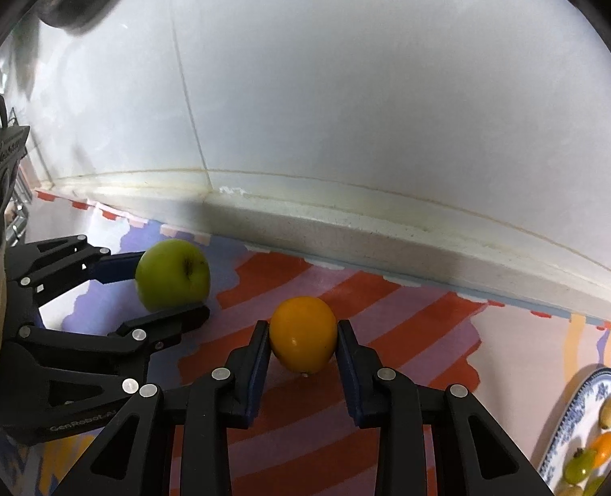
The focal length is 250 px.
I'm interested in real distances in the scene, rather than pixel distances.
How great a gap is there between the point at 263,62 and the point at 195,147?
0.268 feet

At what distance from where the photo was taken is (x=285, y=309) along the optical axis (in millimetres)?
105

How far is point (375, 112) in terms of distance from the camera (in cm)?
10.4

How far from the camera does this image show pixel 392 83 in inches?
3.55

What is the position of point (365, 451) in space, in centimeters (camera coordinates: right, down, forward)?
(3.0, 9.9, 8.9)

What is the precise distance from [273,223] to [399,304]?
0.095 m

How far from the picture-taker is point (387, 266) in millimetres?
149

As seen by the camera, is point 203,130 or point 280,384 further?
point 203,130

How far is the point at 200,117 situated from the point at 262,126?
46 millimetres

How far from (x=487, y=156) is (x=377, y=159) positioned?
0.197 feet

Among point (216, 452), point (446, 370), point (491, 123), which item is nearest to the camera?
point (216, 452)

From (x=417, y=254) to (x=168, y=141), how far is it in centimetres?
19.0

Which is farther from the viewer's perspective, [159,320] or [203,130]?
[203,130]

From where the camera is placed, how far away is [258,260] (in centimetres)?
17.1

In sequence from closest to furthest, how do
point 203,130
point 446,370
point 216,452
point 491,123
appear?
1. point 216,452
2. point 491,123
3. point 446,370
4. point 203,130

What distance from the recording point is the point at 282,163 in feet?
0.472

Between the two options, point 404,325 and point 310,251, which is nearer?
point 404,325

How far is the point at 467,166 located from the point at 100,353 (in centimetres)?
18.7

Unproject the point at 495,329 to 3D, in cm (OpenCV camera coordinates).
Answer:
(12.5, 5.2, 12.1)

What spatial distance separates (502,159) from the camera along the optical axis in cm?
9.0

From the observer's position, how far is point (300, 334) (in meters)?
0.095

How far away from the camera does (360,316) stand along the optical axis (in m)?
0.142

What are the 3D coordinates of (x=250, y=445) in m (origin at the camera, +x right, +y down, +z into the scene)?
(-0.028, 0.099, 0.093)
